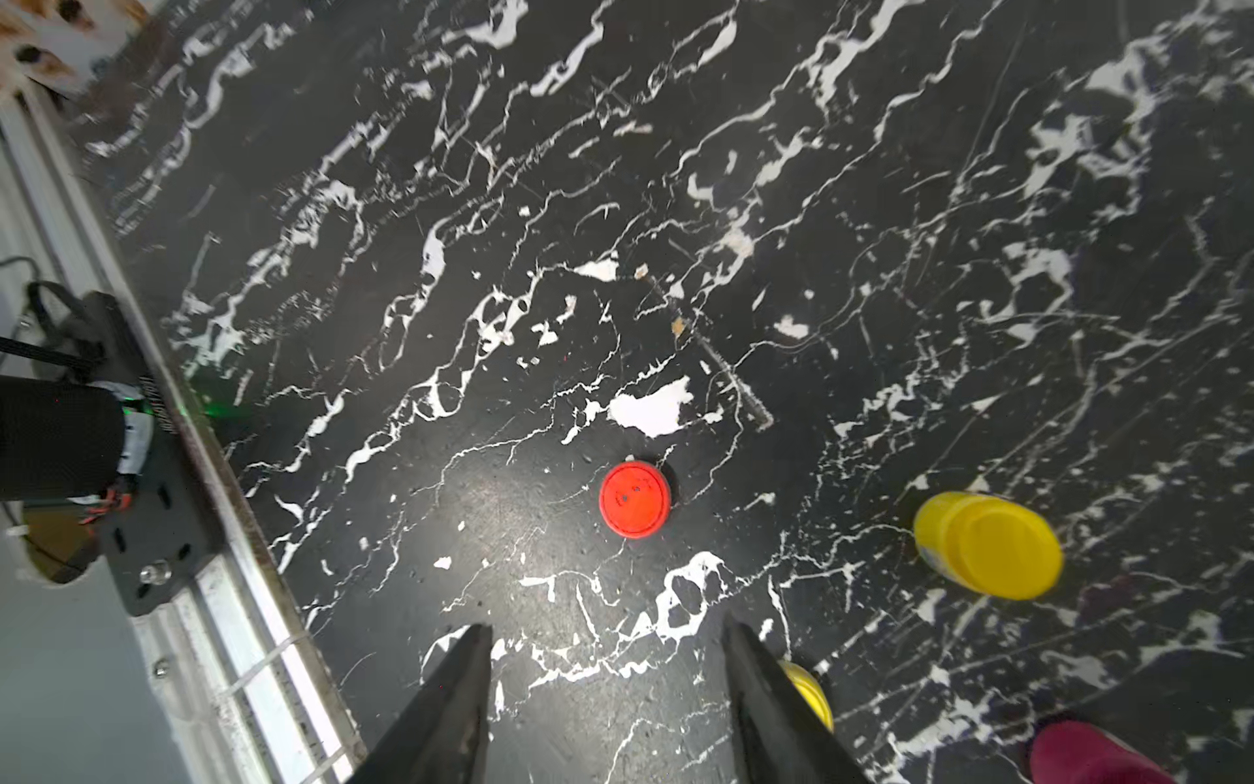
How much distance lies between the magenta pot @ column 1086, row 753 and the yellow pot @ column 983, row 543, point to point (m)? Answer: 0.078 metres
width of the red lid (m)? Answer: 0.034 metres
